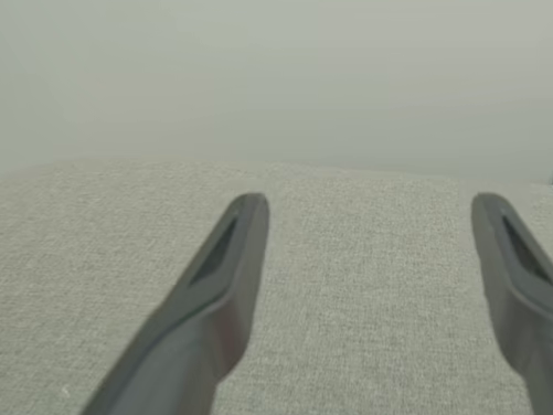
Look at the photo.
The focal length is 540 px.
Question: How far apart, point to point, are the spot at pixel 279,18 and the spot at pixel 81,115, in mm?
Answer: About 349 mm.

Question: Estimate the real-world distance between the spot at pixel 17,285 and the spot at pixel 524,197. I need it in mm.
Answer: About 355 mm, straight-line.

Question: Which of these two is further from the camera: the spot at pixel 524,197, the spot at pixel 256,80?
Answer: The spot at pixel 256,80 is deeper.

